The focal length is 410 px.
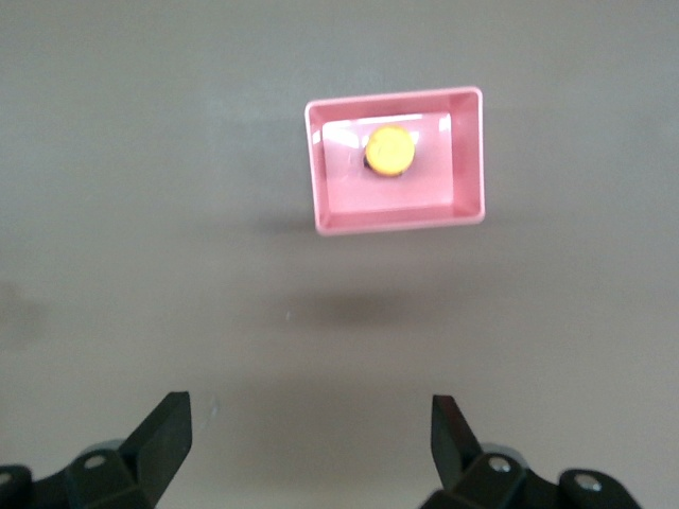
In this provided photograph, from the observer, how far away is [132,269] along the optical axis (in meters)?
0.433

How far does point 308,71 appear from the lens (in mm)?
391

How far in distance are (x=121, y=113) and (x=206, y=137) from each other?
0.281ft

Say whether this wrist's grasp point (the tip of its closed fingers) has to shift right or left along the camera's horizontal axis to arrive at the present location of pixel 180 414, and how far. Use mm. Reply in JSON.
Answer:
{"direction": "left", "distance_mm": 45}

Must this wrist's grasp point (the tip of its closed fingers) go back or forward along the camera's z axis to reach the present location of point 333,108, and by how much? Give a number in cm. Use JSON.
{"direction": "forward", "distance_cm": 18.6}

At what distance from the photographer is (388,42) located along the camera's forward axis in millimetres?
386

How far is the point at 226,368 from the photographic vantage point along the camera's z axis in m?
0.455

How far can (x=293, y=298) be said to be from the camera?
0.438 metres

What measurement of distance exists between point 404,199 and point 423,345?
0.160 m

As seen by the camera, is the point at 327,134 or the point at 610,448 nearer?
the point at 327,134

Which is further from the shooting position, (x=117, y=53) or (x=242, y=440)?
(x=242, y=440)

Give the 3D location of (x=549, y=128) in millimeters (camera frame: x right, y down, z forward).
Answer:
(203, -125, 401)

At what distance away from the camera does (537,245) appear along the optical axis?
16.73 inches

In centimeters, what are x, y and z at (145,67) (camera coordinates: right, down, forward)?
(-18.9, -18.2, 39.1)

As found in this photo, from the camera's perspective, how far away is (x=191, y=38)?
0.386 m

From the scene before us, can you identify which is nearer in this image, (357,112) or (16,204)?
(357,112)

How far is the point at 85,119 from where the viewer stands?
0.401 meters

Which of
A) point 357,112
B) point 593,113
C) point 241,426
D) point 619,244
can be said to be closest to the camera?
point 357,112

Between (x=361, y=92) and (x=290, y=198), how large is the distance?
124mm

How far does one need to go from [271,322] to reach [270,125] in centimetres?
20.5

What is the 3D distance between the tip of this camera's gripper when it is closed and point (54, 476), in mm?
86

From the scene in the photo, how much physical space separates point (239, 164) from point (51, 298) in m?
0.254

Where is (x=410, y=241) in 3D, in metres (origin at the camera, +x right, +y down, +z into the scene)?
(0.070, -0.015, 0.425)

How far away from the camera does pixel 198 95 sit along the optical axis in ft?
1.301

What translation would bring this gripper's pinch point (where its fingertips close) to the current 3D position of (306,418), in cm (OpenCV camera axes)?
(-3.0, 12.6, 30.4)

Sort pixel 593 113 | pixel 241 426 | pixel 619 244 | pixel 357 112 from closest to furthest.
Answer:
pixel 357 112 → pixel 593 113 → pixel 619 244 → pixel 241 426

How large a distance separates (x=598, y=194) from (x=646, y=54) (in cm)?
13.5
